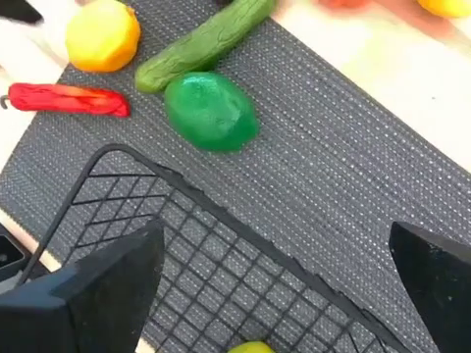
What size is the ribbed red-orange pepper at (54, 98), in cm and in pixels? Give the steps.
Actual size ≈ 12.5 cm
Opposite edges: (7, 95), (128, 103)
Apparent size = sqrt((128 - 7)^2 + (103 - 95)^2) = 121 px
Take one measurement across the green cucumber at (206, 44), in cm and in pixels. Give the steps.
Actual size ≈ 3.2 cm
Opposite edges: (195, 28), (216, 59)
Apparent size = sqrt((216 - 195)^2 + (59 - 28)^2) = 37 px
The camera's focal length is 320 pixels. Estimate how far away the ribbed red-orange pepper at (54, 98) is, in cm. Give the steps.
Depth = focal length * actual size / apparent size = 320 * 12.5 / 121 = 33.1 cm
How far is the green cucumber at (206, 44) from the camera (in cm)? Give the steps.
Depth = focal length * actual size / apparent size = 320 * 3.2 / 37 = 27.7 cm
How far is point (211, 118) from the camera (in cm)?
26.9
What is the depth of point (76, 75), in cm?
34.8
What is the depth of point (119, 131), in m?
0.34
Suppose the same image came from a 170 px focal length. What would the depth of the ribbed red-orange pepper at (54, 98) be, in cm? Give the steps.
Depth = focal length * actual size / apparent size = 170 * 12.5 / 121 = 17.6 cm
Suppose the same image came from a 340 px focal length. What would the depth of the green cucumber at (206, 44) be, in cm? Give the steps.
Depth = focal length * actual size / apparent size = 340 * 3.2 / 37 = 29.4 cm
